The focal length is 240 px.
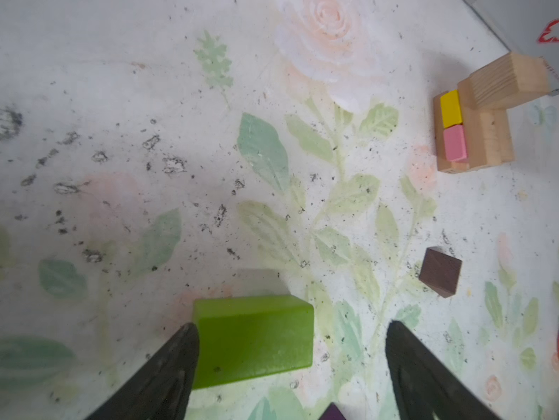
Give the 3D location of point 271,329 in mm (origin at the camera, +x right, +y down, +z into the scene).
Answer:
(-4, 57, 125)

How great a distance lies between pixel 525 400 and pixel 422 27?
39.9cm

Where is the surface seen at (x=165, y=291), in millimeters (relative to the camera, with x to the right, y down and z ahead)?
(-60, 40, 132)

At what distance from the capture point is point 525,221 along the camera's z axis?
0.959ft

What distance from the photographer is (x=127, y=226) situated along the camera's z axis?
12.8 centimetres

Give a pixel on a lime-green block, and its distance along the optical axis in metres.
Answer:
[253, 340], 0.122 metres

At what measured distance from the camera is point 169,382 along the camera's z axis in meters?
0.077

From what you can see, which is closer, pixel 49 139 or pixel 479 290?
pixel 49 139

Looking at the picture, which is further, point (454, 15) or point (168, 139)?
point (454, 15)

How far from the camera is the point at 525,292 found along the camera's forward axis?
0.907 ft

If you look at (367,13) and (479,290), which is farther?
(479,290)

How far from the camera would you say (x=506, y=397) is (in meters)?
0.242

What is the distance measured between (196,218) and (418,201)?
0.193m

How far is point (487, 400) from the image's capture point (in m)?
0.230

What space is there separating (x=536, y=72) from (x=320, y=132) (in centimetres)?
18.3

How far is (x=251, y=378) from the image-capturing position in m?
0.122

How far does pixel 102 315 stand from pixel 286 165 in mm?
126

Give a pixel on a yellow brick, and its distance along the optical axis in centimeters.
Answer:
[450,113], 21.0 centimeters

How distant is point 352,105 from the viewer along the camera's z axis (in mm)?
193
